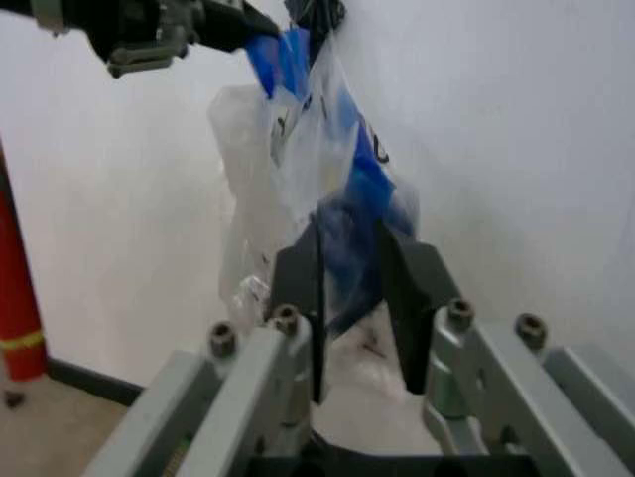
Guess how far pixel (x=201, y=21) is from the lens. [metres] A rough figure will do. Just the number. 0.22
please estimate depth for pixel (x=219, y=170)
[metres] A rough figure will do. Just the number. 0.55
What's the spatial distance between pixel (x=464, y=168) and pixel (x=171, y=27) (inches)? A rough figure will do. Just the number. 14
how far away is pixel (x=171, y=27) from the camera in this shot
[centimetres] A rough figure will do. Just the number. 21
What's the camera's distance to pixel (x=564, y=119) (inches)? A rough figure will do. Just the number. 15
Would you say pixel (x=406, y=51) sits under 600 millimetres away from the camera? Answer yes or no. yes
